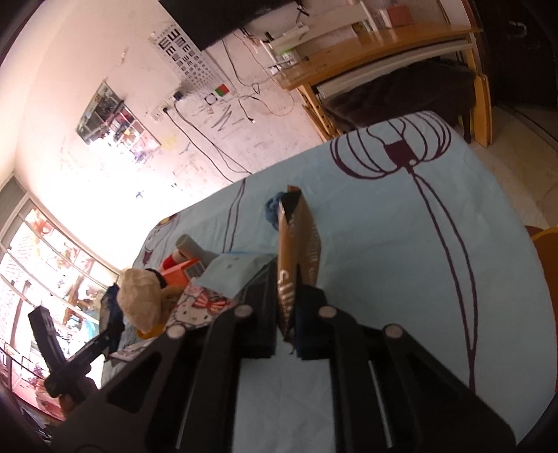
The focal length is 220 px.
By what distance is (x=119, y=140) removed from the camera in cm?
130.4

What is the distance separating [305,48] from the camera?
101.4cm

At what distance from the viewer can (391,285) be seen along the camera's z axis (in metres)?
0.120

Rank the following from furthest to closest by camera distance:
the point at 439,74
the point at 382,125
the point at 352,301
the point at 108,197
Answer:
1. the point at 108,197
2. the point at 439,74
3. the point at 382,125
4. the point at 352,301

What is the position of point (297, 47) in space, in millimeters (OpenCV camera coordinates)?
(93, -1067, 1009)

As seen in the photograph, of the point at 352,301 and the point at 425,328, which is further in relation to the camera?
the point at 352,301

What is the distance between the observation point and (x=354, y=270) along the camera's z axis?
0.142 m

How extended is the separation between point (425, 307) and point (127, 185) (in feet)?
7.147

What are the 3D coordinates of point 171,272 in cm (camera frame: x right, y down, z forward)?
(-11.6, 5.5, 19.9)

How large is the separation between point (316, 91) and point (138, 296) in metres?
0.866

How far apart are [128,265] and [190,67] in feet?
8.647

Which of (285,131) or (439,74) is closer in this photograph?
(439,74)

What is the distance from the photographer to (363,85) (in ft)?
3.105

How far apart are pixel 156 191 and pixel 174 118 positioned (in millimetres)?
714

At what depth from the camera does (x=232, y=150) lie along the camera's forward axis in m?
1.491

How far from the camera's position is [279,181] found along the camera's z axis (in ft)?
0.843

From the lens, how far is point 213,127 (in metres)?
1.355

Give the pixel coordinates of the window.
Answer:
(52, 265)
